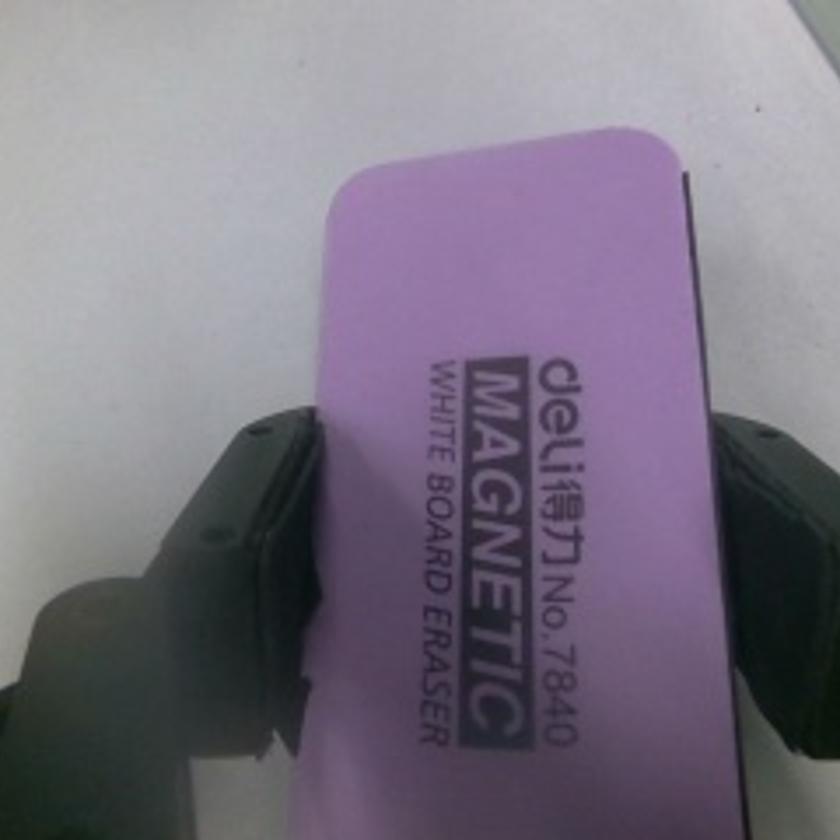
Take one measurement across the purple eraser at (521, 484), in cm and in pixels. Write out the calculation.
Physical size: about 4.2 cm
Edge pixels: (323, 484), (712, 484)
Size in the image = 712 - 323 = 389 px
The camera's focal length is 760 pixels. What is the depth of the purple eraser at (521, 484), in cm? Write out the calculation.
Distance = focal length * physical size / size in the image = 760 * 4.2 / 389 = 8.2 cm
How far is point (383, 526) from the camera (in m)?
0.083
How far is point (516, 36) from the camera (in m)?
0.152
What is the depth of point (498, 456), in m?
0.081
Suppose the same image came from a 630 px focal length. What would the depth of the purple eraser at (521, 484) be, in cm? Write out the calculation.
Distance = focal length * physical size / size in the image = 630 * 4.2 / 389 = 6.8 cm
